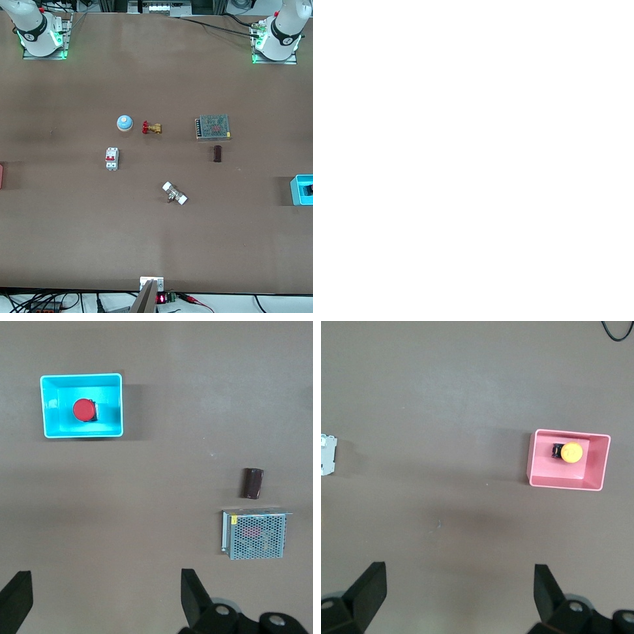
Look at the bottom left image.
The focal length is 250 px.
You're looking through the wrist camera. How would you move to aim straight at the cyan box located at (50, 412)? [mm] left: 128 mm / up: 163 mm
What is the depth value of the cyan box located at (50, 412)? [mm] 473 mm
